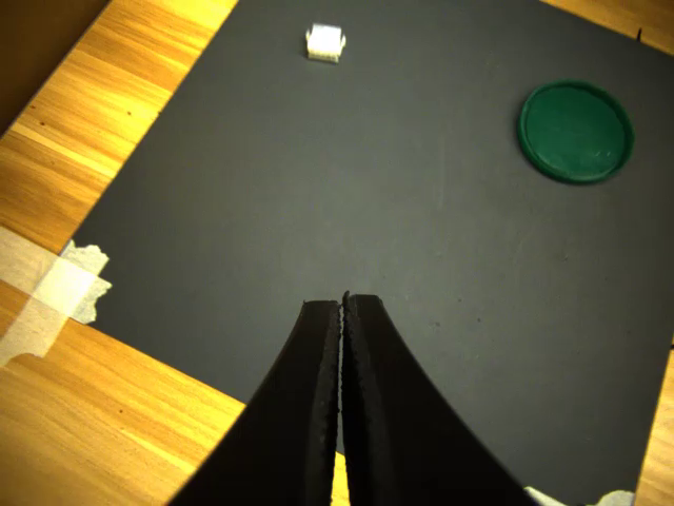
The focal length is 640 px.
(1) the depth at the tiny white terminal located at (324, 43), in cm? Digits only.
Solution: 40.5
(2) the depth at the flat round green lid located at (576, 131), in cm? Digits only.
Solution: 39.7
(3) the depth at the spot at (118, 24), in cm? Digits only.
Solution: 42.0
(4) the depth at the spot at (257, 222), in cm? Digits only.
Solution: 37.0
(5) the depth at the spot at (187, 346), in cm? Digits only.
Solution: 34.5
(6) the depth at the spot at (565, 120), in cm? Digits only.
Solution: 39.9
